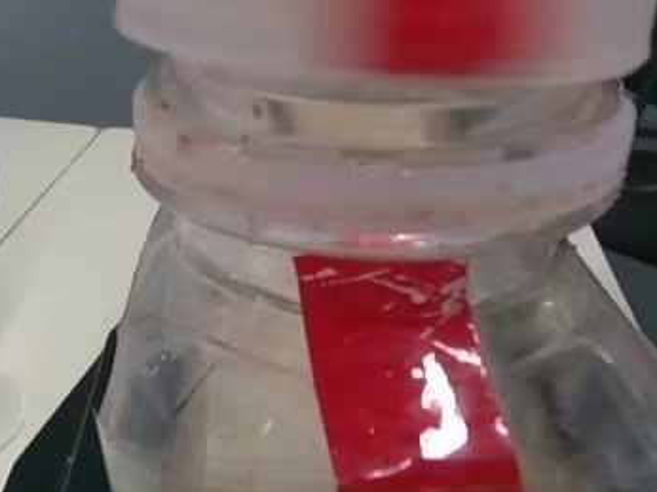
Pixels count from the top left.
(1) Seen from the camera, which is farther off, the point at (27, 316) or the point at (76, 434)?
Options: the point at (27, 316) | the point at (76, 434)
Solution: the point at (27, 316)
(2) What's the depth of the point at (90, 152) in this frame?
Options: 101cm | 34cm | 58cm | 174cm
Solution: 58cm
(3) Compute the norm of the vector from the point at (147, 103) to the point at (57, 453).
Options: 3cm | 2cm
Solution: 3cm
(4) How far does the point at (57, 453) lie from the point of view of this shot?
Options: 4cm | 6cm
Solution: 6cm
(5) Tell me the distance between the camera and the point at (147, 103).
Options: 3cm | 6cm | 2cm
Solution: 6cm
